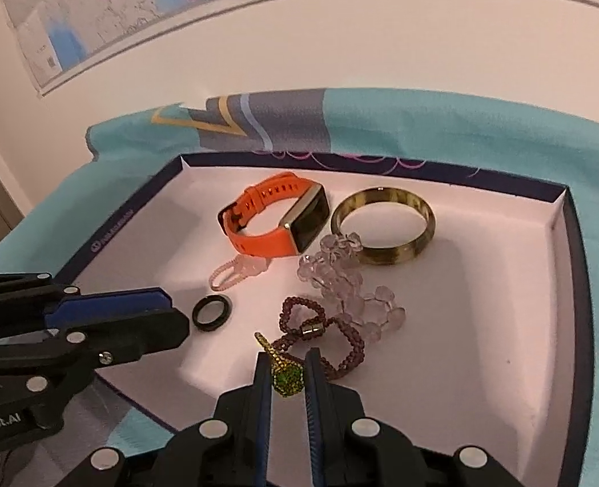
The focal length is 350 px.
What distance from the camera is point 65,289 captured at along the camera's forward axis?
0.134 meters

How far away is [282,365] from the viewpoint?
0.407ft

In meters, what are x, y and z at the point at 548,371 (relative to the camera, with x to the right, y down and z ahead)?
(0.111, 0.053, 0.118)

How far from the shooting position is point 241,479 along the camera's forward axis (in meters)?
0.062

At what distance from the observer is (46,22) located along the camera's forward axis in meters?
0.379

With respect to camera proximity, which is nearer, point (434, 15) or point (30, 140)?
point (434, 15)

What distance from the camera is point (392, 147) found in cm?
27.9

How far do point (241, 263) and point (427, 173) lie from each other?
125 mm

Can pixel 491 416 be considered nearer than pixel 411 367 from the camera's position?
Yes

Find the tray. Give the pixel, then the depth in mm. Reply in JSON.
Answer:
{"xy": [574, 282], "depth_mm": 126}

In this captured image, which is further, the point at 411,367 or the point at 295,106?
the point at 295,106

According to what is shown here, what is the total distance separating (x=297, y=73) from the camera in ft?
0.988

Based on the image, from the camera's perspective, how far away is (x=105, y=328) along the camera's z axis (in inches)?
4.50

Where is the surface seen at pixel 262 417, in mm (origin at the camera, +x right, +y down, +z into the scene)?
(-9, 45, 82)

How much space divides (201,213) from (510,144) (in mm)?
245

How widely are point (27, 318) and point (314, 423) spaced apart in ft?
0.442

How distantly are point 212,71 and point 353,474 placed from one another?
38.1 centimetres

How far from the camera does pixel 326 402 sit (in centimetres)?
8.7
